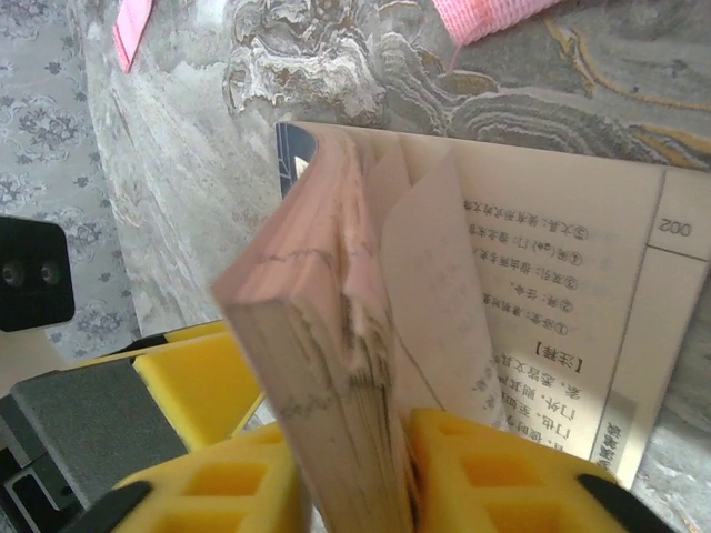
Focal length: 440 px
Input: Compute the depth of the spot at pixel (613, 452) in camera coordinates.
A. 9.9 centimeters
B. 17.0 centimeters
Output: A
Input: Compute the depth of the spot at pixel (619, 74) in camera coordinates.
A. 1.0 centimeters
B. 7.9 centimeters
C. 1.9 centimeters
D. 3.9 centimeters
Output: B
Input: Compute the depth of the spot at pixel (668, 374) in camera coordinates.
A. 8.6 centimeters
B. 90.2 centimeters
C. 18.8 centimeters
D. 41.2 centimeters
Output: A
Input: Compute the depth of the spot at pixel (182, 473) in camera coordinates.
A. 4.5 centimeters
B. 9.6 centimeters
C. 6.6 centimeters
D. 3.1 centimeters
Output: C
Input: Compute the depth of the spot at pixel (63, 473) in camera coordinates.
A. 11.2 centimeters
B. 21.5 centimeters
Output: A
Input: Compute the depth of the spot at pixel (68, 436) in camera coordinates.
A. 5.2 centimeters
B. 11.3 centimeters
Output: B
